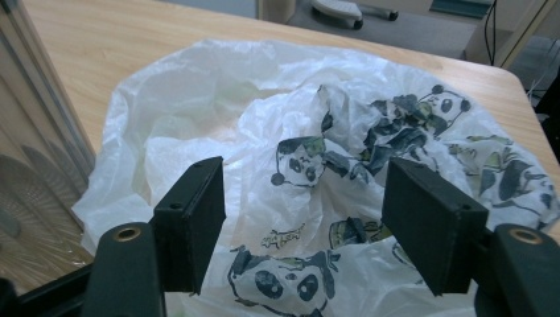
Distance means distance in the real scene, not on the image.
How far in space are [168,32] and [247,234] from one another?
34.2cm

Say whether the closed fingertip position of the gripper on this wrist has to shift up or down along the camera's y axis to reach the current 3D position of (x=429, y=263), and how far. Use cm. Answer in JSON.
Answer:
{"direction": "down", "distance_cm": 2.2}

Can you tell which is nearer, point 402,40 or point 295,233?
point 295,233

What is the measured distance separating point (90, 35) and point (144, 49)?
87mm

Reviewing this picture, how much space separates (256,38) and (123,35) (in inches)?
7.05

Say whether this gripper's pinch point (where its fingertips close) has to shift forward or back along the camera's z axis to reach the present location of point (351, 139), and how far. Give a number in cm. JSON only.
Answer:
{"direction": "forward", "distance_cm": 8.1}

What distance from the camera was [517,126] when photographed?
0.296 metres

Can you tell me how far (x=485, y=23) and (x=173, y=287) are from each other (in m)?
1.529

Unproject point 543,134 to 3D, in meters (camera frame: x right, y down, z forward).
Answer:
(0.269, -0.025, 0.290)

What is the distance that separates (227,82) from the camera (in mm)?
270

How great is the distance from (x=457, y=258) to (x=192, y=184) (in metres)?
0.071

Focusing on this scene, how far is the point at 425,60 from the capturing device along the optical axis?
0.381 m

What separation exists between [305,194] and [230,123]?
0.127 m

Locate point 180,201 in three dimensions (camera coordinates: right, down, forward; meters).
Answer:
(-0.025, 0.011, 0.072)

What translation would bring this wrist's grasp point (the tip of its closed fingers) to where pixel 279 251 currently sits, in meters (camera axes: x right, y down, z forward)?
(-0.009, 0.048, 0.054)

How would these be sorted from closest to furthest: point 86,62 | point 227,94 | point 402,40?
point 227,94
point 86,62
point 402,40

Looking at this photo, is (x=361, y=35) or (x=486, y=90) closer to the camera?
(x=486, y=90)

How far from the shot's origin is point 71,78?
308 mm

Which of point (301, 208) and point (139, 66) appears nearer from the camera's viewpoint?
point (301, 208)

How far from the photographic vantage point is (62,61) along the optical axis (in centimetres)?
33.0

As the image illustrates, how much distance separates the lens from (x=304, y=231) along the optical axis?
16.8 cm

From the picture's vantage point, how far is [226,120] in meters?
0.269

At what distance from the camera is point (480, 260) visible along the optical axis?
0.219 ft

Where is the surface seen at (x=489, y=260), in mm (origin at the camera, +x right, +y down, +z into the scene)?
(47, 23, 64)

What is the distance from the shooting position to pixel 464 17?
1.200 meters

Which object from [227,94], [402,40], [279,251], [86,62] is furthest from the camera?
[402,40]

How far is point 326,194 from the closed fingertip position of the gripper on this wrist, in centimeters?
6.6
